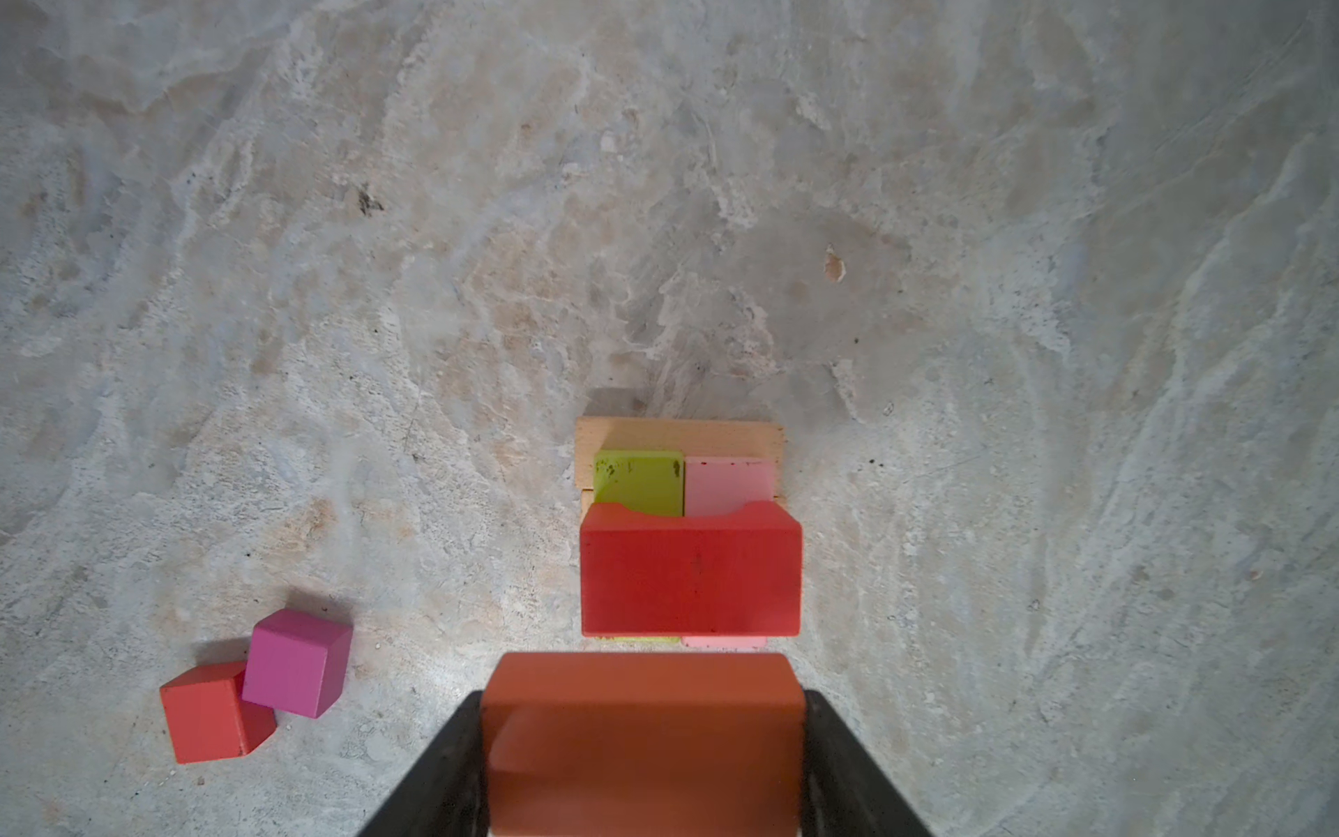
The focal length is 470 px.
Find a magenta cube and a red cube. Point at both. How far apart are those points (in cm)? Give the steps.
Magenta cube: pixel (300, 646), depth ≈ 17.9 cm
Red cube: pixel (216, 725), depth ≈ 18.3 cm
Offset in the image plane ≈ 4.8 cm
Depth offset = 18.3 − 17.9 = 0.4 cm
Total distance = √(offset in the image plane² + depth offset²) = √(4.8² + 0.4²) = 4.8 cm
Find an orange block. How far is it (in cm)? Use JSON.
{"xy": [648, 745], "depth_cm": 8.4}
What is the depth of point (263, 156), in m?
0.175
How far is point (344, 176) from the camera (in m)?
0.175
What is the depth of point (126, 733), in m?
0.201
